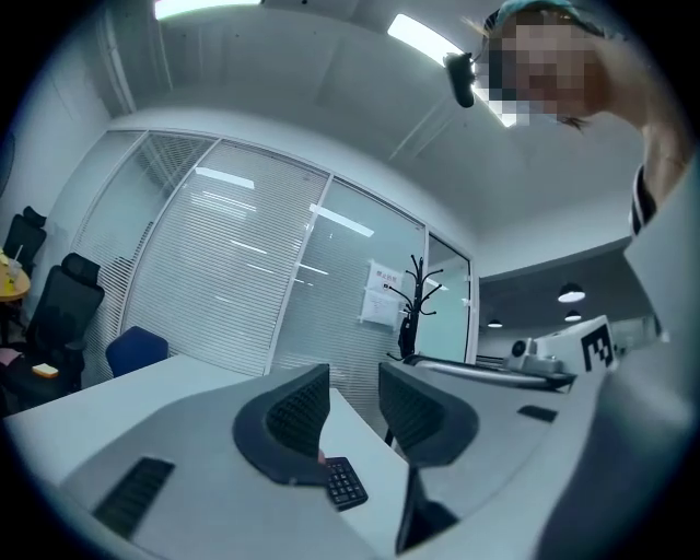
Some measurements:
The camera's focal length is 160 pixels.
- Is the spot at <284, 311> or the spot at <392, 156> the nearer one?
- the spot at <284, 311>
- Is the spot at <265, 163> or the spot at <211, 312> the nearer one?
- the spot at <211, 312>
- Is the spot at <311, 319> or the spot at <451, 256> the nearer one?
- the spot at <311, 319>
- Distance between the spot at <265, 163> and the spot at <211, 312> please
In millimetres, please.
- 1186 millimeters
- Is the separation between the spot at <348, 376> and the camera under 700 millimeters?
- no
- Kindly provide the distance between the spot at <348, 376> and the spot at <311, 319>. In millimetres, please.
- 473 millimeters
